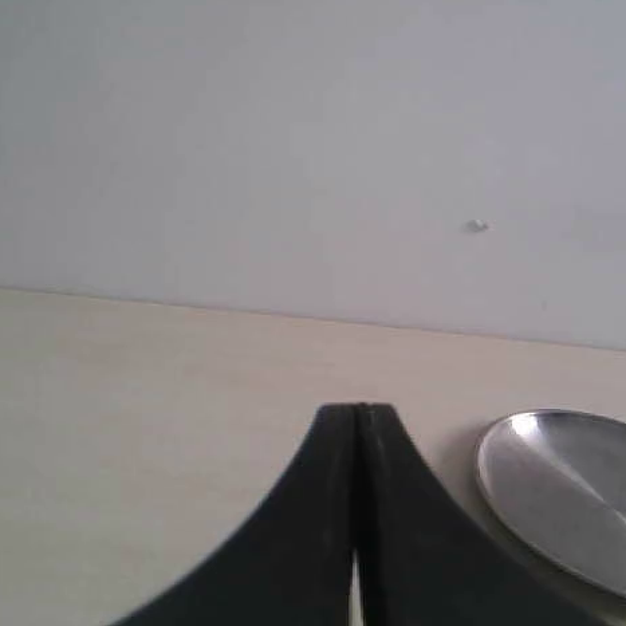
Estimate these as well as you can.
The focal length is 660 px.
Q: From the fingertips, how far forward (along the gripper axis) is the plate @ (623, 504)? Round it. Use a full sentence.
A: The gripper's remaining advance to be level with the plate @ (623, 504) is 0.28 m.
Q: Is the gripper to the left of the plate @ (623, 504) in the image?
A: Yes.
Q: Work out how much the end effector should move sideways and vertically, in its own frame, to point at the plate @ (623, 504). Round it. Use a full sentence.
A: To line the gripper up with the plate @ (623, 504) in its own frame, it should move 0.19 m to the right and 0.25 m down.
